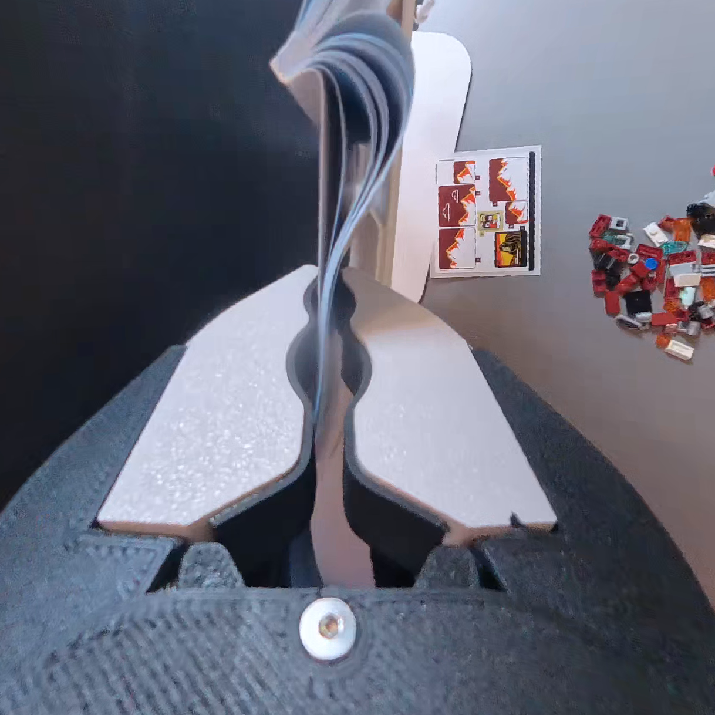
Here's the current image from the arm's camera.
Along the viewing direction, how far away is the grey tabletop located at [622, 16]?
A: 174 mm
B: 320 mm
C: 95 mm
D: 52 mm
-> B
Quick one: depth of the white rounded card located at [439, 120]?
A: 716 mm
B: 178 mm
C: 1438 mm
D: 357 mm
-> D
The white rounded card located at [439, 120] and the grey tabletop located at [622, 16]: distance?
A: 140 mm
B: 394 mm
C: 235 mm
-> A
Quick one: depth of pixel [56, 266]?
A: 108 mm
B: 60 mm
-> A
